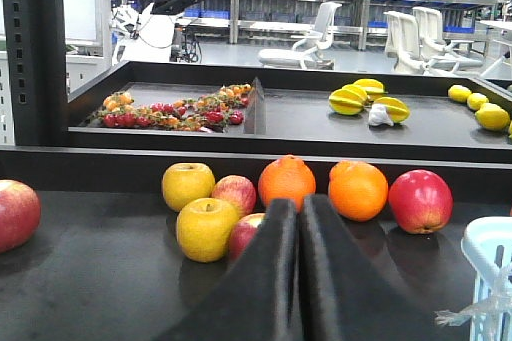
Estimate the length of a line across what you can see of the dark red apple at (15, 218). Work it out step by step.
True span ≈ 7.8 cm
Opposite edges: (15, 181), (15, 246)
Apparent span = 246 - 181 = 65 px
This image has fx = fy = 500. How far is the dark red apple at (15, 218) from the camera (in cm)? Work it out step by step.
Depth = focal length * true span / apparent span = 500 * 7.8 / 65 = 60.0 cm
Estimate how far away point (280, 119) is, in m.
1.262
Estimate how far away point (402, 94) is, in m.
1.603
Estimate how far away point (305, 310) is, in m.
0.091
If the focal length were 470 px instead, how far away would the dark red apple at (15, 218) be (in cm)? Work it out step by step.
Depth = focal length * true span / apparent span = 470 * 7.8 / 65 = 56.4 cm
